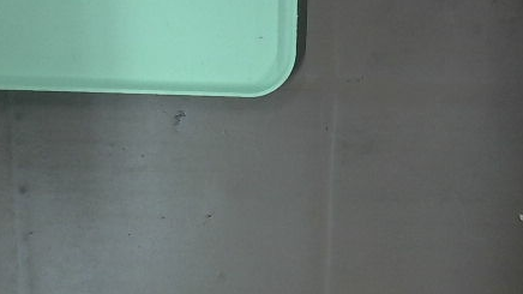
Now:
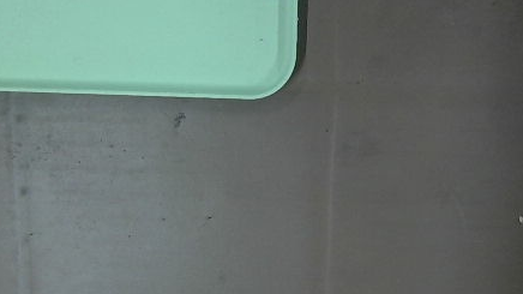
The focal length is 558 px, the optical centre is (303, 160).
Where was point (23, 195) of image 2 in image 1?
[22, 193]
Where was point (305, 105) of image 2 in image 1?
[305, 102]
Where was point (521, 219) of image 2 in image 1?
[521, 216]
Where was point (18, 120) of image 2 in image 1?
[17, 118]
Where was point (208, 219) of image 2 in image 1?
[207, 217]
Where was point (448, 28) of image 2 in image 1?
[448, 25]
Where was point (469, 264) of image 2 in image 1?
[469, 262]
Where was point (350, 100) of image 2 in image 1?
[350, 98]
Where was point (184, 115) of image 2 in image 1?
[183, 113]
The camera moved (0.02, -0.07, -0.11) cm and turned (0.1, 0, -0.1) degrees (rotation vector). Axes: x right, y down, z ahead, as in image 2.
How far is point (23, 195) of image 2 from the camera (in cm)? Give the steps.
In image 1: (22, 193)
Lens distortion: small
With the camera's turn undone = (22, 193) rotated by (-0.1, 0, 0.1) degrees = (22, 193)
Disparity in y = 193 - 195 = -2 px, too small to triangulate
Depth by eye ≈ 44.8 cm
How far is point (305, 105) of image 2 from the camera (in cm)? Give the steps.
In image 1: (305, 102)
Lens distortion: small
With the camera's turn undone = (305, 102) rotated by (-0.1, 0, 0.1) degrees = (305, 103)
Disparity in y = 103 - 105 = -2 px, too small to triangulate
Depth by eye ≈ 43.6 cm
